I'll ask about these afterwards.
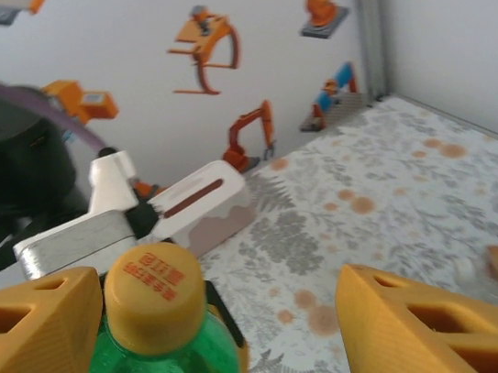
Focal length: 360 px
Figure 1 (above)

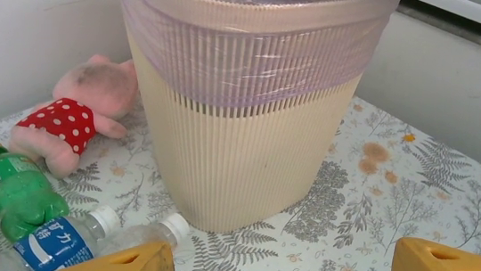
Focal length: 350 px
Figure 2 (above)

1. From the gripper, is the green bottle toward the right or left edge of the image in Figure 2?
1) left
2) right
1) left
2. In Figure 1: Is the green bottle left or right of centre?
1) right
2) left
2) left
